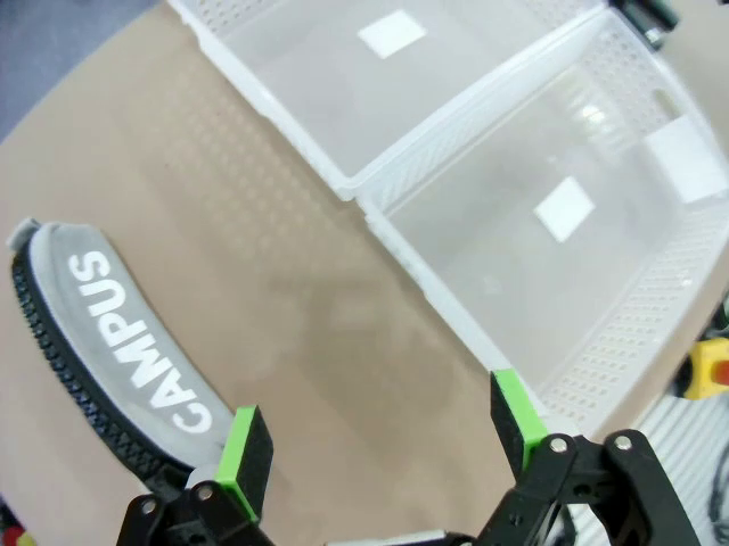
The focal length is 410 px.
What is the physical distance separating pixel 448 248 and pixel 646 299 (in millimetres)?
174

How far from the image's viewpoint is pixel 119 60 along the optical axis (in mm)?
293

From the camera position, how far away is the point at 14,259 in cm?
19.8

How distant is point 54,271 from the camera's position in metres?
0.204

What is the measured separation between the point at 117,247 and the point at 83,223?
0.138 feet

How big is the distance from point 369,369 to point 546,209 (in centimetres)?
18.7

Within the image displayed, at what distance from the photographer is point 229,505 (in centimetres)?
9.4

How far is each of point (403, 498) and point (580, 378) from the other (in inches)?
6.38

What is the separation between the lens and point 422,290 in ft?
0.978

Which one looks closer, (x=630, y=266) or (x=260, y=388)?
(x=260, y=388)

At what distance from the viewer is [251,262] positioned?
29.0 cm

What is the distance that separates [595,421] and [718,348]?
371 mm

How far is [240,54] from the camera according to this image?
0.299 meters

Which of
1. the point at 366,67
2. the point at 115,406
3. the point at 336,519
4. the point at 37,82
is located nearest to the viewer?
the point at 115,406

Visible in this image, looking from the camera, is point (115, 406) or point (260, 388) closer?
point (115, 406)

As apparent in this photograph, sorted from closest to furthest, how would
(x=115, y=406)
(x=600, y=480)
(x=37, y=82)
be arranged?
1. (x=600, y=480)
2. (x=115, y=406)
3. (x=37, y=82)

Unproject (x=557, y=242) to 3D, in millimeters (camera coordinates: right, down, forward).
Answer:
(155, -29, 308)

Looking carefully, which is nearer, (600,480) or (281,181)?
(600,480)

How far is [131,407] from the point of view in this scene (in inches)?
7.65

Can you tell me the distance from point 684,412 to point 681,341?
24.6cm

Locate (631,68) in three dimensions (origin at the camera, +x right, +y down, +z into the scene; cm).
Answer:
(23.6, -18.7, 27.8)

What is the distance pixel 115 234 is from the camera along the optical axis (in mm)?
282

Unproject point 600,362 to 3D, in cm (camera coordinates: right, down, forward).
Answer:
(17.7, 6.2, 27.2)
